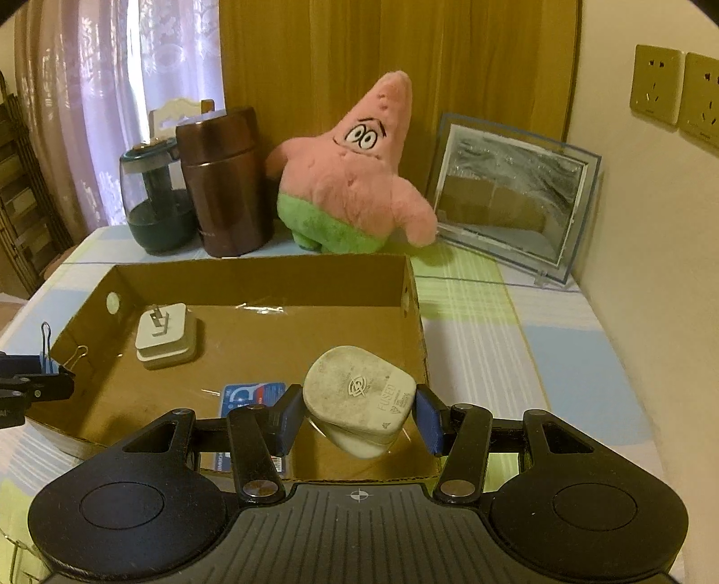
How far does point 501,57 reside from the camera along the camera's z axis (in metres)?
0.324

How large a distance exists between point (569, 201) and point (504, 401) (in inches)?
10.19

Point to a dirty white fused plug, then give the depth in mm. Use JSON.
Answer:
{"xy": [360, 395], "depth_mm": 128}

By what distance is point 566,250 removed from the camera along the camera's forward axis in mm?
354

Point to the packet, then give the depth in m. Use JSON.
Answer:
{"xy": [254, 393], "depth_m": 0.232}

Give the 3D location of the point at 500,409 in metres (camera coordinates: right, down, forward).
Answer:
(0.119, 0.083, 0.256)

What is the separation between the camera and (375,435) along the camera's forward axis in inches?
4.77

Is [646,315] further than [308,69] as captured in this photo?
No

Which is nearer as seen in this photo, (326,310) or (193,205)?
(326,310)

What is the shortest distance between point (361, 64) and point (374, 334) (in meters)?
0.345

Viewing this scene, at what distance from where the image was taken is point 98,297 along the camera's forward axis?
28.6 cm

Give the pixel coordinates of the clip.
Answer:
[45, 348]

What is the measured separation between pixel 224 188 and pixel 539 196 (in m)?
0.392

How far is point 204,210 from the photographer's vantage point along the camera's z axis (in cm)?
39.5

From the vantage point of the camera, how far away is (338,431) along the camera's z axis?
125 mm

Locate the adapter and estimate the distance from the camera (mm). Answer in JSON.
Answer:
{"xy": [166, 339], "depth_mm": 277}

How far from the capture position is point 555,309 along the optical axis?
34.9 cm

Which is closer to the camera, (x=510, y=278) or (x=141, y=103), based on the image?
(x=510, y=278)

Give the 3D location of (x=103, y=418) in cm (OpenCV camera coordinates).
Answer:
(-23.8, 10.1, 23.6)

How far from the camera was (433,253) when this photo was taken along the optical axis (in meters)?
0.429

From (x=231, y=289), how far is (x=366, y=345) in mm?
153
